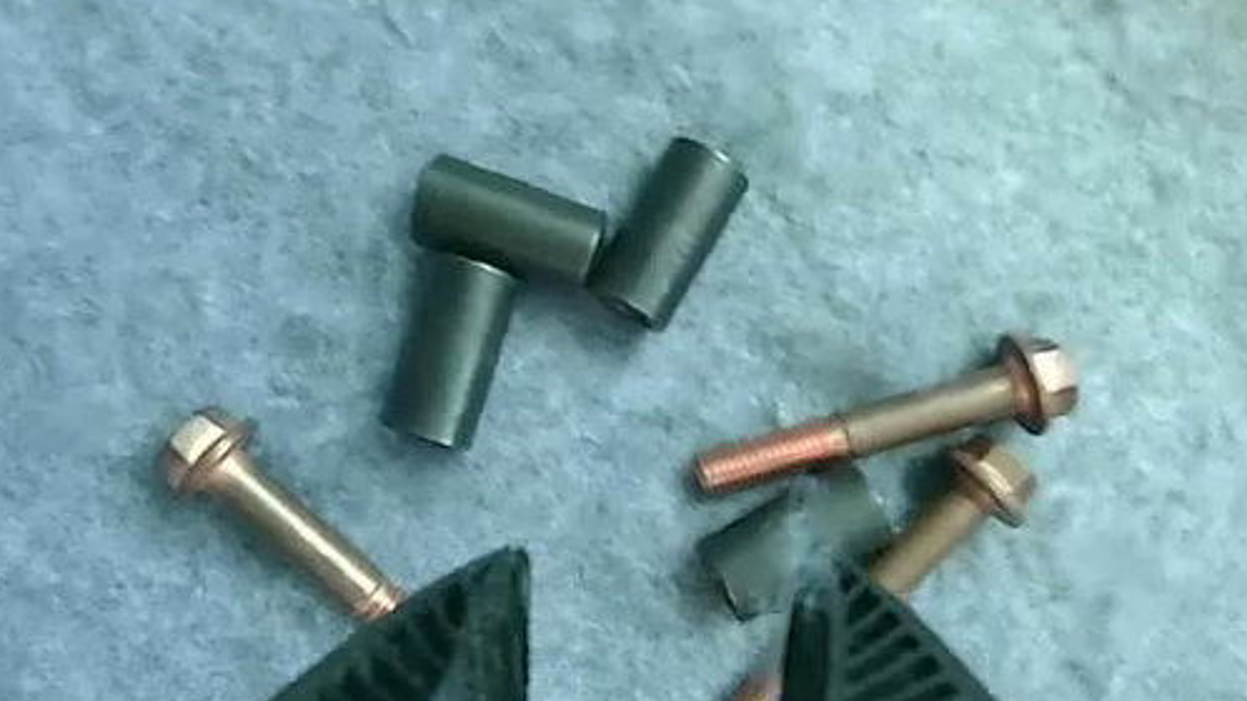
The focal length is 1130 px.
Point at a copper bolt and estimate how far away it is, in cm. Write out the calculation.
Position in the image: (206, 459)
Edge pixels: (175, 430), (374, 566)
Apparent span = sqrt((374 - 175)^2 + (566 - 430)^2) = 241 px
True span ≈ 4.3 cm
Depth = focal length * true span / apparent span = 1130 * 4.3 / 241 = 20.2 cm
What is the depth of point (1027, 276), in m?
0.231
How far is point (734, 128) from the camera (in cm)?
22.8
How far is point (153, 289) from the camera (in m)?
0.215
